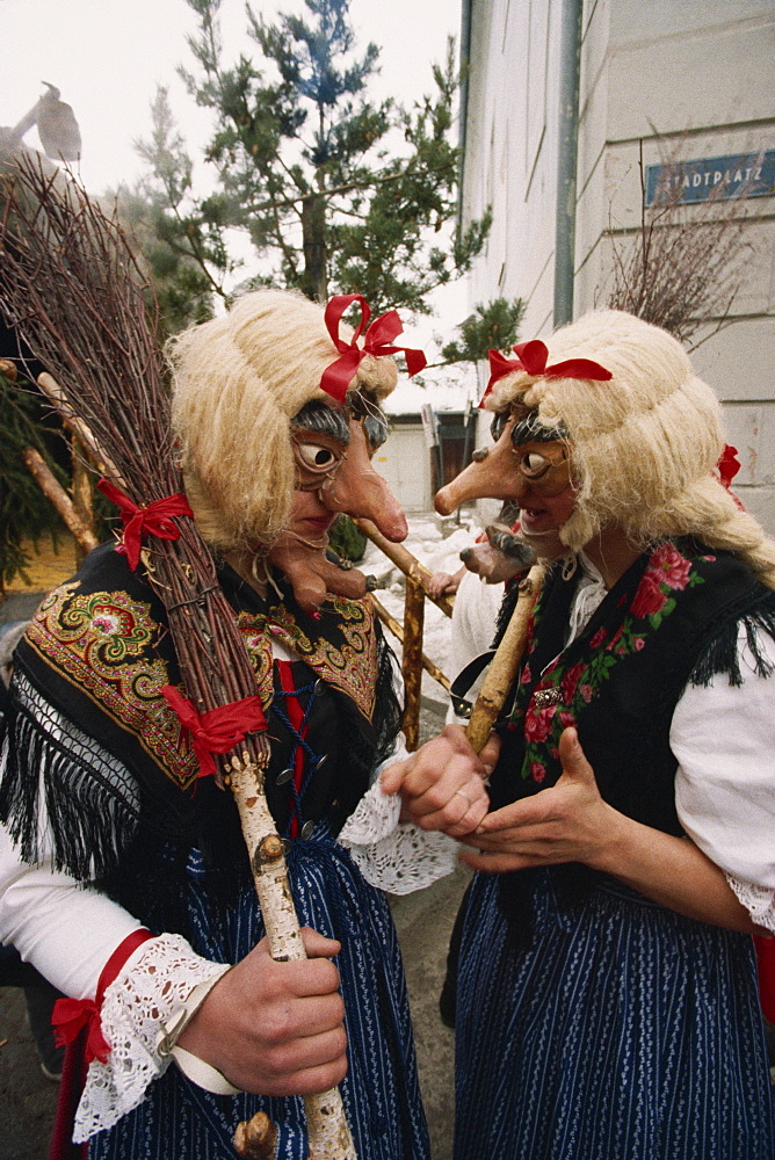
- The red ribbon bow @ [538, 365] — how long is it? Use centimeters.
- 11.4cm end to end.
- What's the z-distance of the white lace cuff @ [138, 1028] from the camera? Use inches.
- It's roughly 22.7in from the lens.
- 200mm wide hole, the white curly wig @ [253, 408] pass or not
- nope
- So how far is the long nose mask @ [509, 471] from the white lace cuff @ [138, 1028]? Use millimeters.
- That's roughly 586mm.
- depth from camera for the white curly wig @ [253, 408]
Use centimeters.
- Looks like 65.3cm.
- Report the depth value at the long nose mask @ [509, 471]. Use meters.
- I'd say 0.725m.
